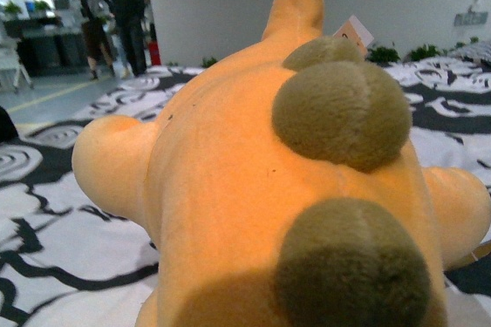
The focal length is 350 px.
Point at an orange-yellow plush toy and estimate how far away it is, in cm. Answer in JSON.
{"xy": [298, 223], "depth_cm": 5.5}
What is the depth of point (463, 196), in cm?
13.7
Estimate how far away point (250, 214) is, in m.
0.060
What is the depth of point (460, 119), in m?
0.549
